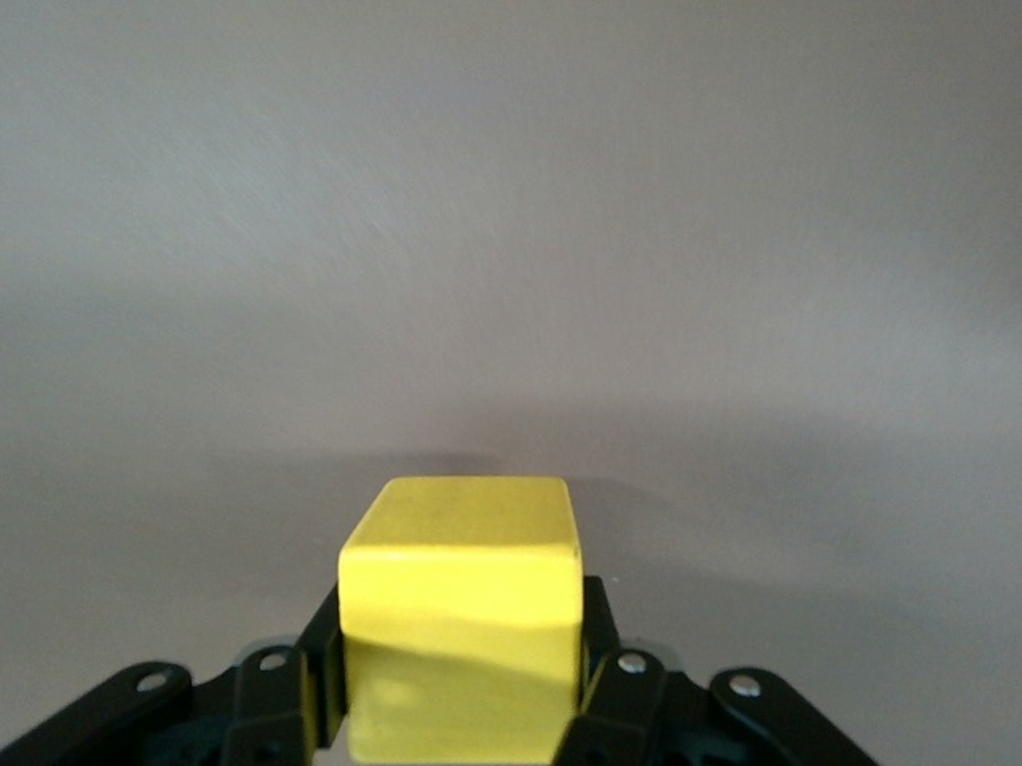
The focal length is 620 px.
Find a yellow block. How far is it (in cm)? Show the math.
Location: (462, 591)
Edge pixels: (339, 619), (582, 619)
Size in pixels = 582 - 339 = 243 px
Physical size ≈ 5.0 cm
Distance = focal length * physical size / size in pixels = 620 * 5.0 / 243 = 12.8 cm
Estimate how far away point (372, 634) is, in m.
0.13
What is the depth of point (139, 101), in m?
0.19
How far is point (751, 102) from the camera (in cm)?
18.9
